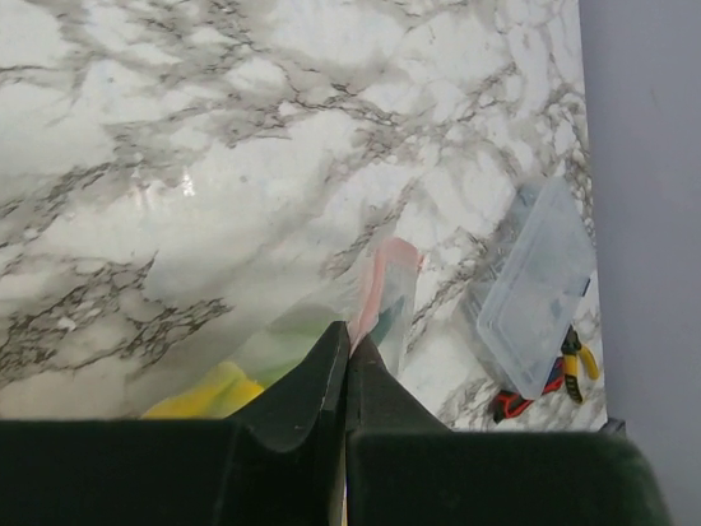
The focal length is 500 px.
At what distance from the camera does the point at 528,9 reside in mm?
546

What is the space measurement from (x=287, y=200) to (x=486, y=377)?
299 millimetres

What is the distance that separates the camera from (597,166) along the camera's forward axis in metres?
0.69

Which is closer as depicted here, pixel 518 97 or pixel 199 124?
pixel 199 124

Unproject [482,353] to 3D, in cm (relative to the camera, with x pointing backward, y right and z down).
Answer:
(-50.6, 13.6, 9.3)

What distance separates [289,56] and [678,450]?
769mm

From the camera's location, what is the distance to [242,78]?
1.046 feet

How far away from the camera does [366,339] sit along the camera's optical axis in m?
0.13

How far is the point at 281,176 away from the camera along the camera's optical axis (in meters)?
0.34

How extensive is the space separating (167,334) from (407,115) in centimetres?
26.0

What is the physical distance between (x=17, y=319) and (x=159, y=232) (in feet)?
0.27

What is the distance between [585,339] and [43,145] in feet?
2.18

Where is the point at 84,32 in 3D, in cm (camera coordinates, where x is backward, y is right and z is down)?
(-25.9, -13.5, -11.7)

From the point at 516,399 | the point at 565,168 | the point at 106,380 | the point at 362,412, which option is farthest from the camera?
the point at 565,168

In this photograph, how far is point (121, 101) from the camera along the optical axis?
0.27 m

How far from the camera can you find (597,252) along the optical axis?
717 millimetres

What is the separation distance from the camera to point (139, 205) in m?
0.28

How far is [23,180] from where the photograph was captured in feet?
0.80

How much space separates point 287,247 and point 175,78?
12.3cm

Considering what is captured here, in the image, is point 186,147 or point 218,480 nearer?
point 218,480

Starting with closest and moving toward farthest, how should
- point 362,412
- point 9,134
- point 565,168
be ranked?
point 362,412
point 9,134
point 565,168

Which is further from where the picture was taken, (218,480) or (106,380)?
(106,380)

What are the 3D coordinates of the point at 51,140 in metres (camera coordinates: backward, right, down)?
(-0.250, -0.147, -0.060)
